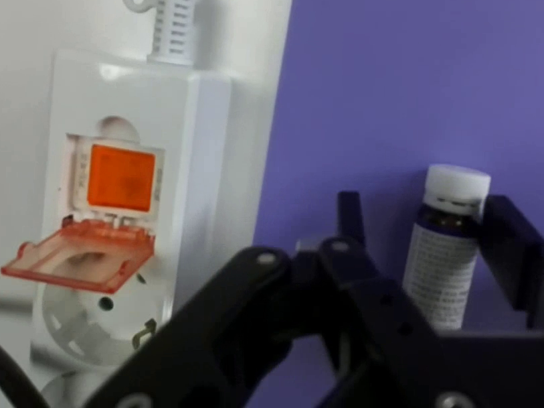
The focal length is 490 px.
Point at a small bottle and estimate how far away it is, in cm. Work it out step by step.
Position in the image: (443, 246)
Edge pixels: (411, 240), (476, 253)
Size in the image = sqrt((476 - 411)**2 + (253 - 240)**2) = 66 px
Physical size ~ 2.3 cm
Depth = focal length * physical size / size in the image = 490 * 2.3 / 66 = 17.1 cm
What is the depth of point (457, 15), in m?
0.180
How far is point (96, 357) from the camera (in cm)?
17.2
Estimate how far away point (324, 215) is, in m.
0.196
